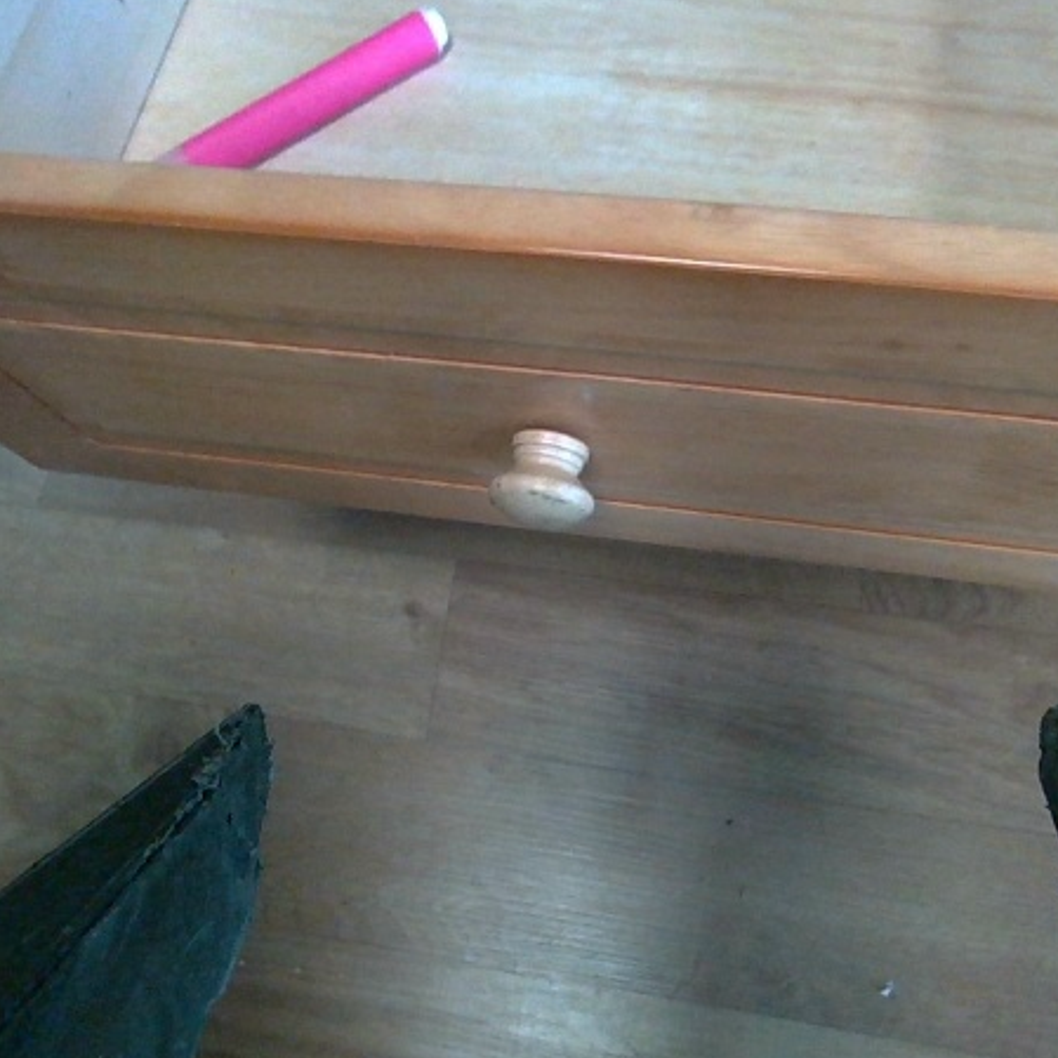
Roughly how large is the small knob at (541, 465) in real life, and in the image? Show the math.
True size ≈ 2.4 cm
Edges: (541, 430), (541, 529)
Size in the image = 529 − 430 = 99 px
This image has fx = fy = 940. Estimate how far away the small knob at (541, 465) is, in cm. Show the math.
Depth = focal length × true size / size in the image = 940 × 2.4 / 99 = 22.8 cm
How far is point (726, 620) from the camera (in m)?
0.539
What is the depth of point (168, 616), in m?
0.568
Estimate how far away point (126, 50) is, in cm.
30.4
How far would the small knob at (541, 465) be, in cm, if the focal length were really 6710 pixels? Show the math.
Depth = focal length × true size / size in the image = 6710 × 2.4 / 99 = 162.7 cm
